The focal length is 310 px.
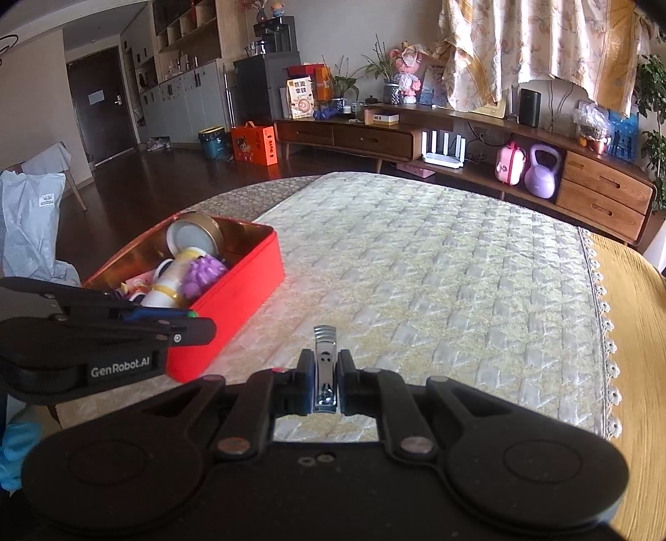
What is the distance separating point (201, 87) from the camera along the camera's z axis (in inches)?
97.83

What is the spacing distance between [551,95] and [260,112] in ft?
6.844

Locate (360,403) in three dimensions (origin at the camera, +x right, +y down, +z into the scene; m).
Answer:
(0.011, 0.039, 0.094)

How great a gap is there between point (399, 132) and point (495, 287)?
5.094 ft

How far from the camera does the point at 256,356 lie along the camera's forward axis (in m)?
0.276

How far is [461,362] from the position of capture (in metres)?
0.251

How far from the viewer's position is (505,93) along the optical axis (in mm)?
1234

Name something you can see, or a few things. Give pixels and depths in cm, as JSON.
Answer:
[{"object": "metal nail clipper", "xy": [325, 366], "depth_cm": 11.8}]

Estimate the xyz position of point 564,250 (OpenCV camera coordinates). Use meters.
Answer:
(0.362, -0.051, 0.368)

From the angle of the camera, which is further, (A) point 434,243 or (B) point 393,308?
(A) point 434,243

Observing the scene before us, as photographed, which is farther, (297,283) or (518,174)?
(518,174)

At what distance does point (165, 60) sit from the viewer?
2852 mm

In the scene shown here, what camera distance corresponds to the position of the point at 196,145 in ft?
10.163

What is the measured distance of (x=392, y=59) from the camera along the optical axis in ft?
5.079

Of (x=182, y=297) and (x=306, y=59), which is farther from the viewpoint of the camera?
(x=306, y=59)

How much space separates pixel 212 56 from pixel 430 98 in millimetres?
2351

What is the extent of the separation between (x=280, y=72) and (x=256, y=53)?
0.405 m

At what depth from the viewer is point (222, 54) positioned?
215.6 cm
